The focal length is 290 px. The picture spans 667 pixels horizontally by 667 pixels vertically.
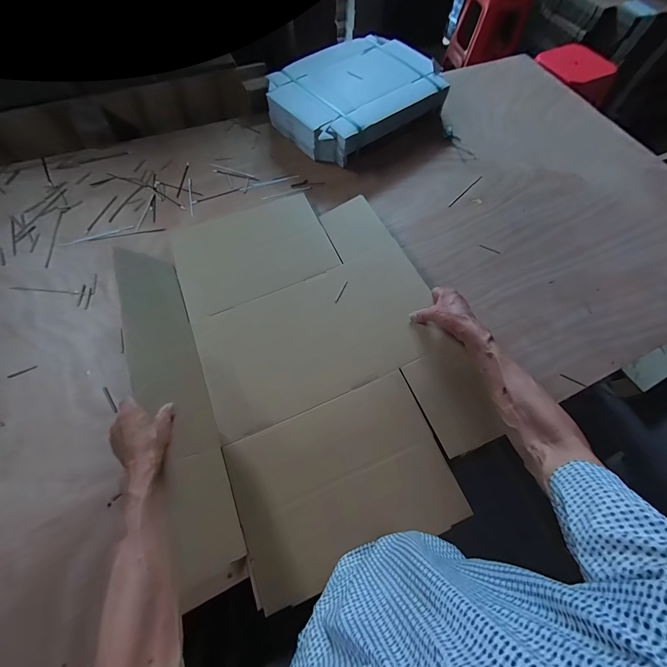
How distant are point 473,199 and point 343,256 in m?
0.461

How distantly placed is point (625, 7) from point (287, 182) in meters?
1.803

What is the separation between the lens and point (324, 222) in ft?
2.556

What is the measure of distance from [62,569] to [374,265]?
2.634ft

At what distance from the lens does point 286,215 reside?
0.812m

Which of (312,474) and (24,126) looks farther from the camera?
(24,126)

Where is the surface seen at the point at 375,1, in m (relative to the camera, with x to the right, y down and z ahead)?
(0.258, -2.038, 1.802)

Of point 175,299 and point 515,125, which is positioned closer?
point 175,299

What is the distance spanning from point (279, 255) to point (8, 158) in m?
0.880

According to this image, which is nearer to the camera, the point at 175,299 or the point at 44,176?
the point at 175,299

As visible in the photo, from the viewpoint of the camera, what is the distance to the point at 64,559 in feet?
1.634

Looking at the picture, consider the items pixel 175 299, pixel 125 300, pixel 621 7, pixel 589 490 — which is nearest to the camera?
pixel 589 490

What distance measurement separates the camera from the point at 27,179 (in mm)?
800

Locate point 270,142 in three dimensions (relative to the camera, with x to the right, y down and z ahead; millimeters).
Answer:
(-198, -596, 917)

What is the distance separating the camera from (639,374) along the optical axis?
132.2cm

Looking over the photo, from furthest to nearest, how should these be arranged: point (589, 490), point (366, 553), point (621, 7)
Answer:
point (621, 7) > point (366, 553) > point (589, 490)

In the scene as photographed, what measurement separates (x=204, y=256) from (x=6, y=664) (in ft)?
2.497

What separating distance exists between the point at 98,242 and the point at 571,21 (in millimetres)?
2280

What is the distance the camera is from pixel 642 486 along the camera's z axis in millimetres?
1293

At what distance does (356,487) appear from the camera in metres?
0.559

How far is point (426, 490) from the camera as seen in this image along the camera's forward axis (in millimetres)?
540

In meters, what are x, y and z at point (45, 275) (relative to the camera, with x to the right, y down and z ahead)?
(-0.684, -0.138, 0.698)

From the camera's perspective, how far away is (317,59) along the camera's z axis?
91.4 cm
